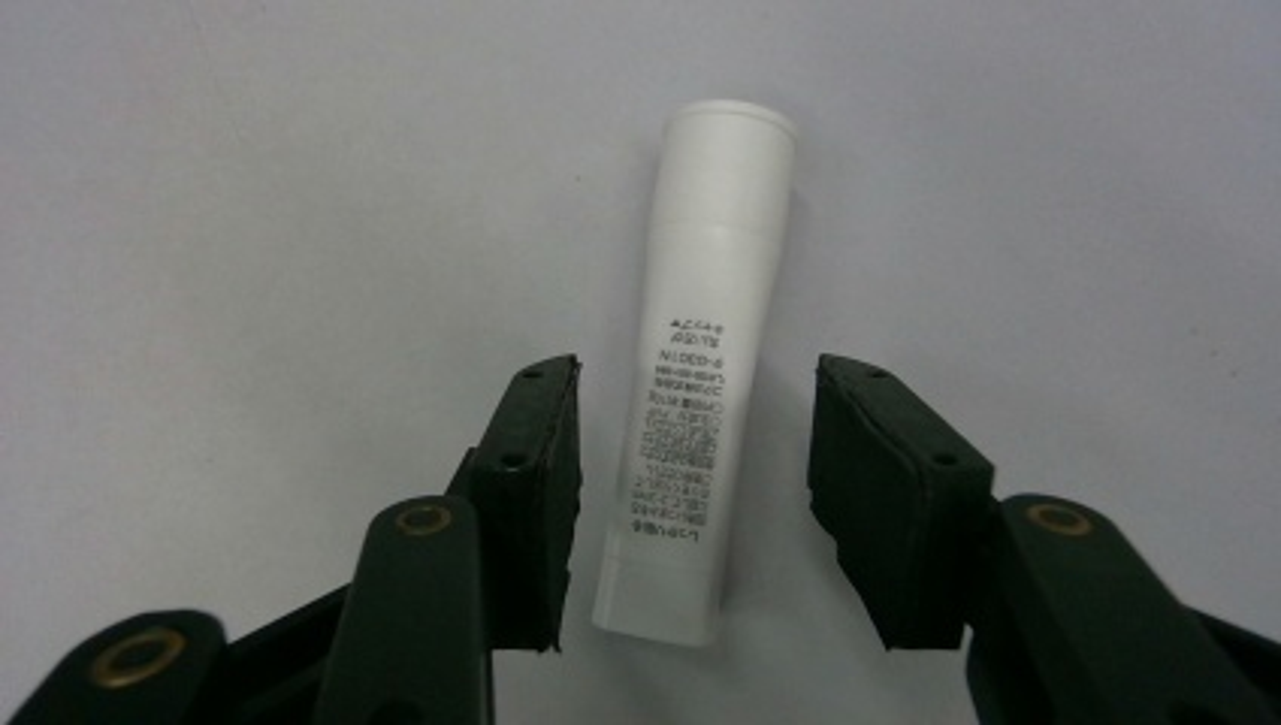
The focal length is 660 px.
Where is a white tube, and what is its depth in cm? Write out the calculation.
Pixel: (717, 222)
Edges: (649, 635), (737, 105)
Size in pixels = √((737 - 649)² + (635 - 105)²) = 537 px
Physical size ≈ 9.0 cm
Depth = focal length · physical size / size in pixels = 660 · 9.0 / 537 = 11.1 cm
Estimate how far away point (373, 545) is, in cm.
6.3
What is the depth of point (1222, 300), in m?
0.121
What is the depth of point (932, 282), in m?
0.126
